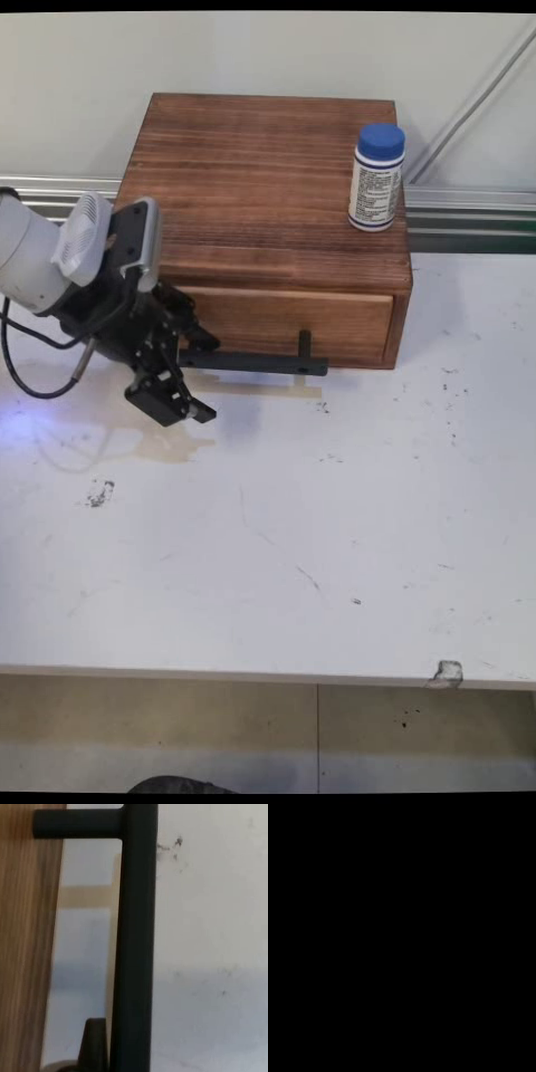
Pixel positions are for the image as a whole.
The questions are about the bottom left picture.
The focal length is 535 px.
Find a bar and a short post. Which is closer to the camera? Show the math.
Bar: at (135, 920), depth ≈ 20.8 cm
Short post: at (74, 823), depth ≈ 23.7 cm
Depths: 20.8 < 23.7
Closer to the camera: bar
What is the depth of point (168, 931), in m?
0.282
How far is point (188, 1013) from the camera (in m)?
0.264
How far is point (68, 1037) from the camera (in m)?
0.266
